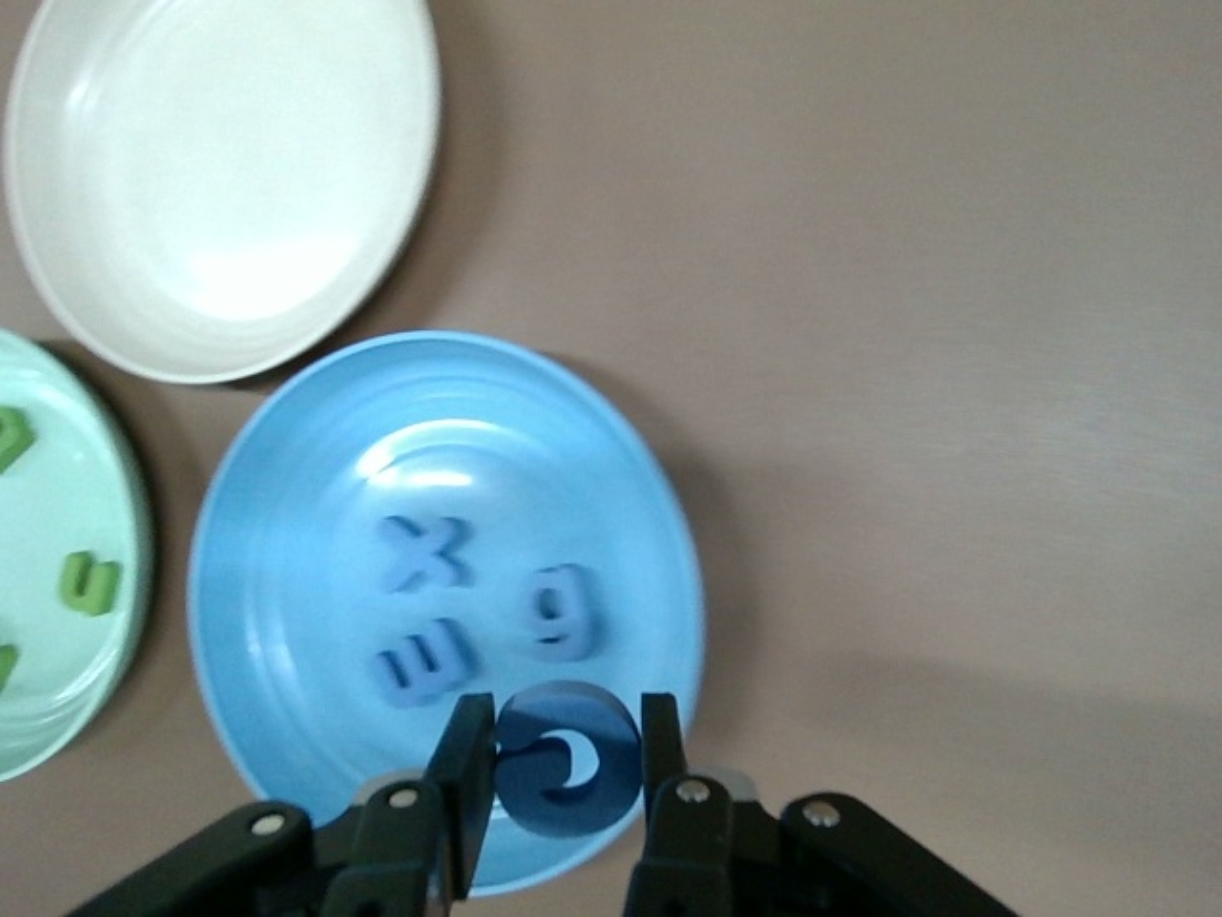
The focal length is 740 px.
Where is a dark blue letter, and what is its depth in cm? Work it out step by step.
Pixel: (564, 763)
Edge pixels: (568, 682), (568, 837)
Size in the image = 837 - 682 = 155 px
True size ~ 3.1 cm
Depth = focal length * true size / size in the image = 740 * 3.1 / 155 = 14.8 cm
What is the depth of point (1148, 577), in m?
0.226
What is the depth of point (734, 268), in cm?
25.8
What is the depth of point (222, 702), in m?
0.282
